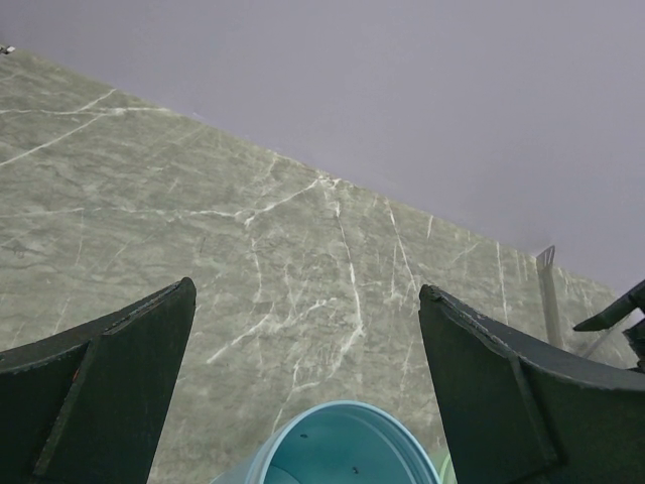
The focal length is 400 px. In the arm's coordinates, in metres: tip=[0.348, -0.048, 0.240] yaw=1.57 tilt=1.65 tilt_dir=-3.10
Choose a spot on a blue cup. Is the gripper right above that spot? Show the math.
Blue cup: at (339, 443)
Spot straight below the gripper: (178, 457)
Offset right in the image ~ 0.084 m
Offset up in the image ~ -0.004 m
Image right, in the arm's axes = (cos(yaw), sin(yaw)) = (cos(1.57), sin(1.57)) = (0.001, 1.000)
Image up, in the arm's axes = (-sin(yaw), cos(yaw)) = (-1.000, 0.001)
Move = offset right * image right + offset up * image up = 0.084 * (0.001, 1.000) + (-0.004) * (-1.000, 0.001) = (0.004, 0.084) m
Goal = tip + move = (0.348, -0.048) + (0.004, 0.084) = (0.352, 0.036) m
Length of the move = sqrt(0.004**2 + 0.084**2) = 0.084 m
Lined up (within 0.02 m)? 0.084 >= 0.02, so no
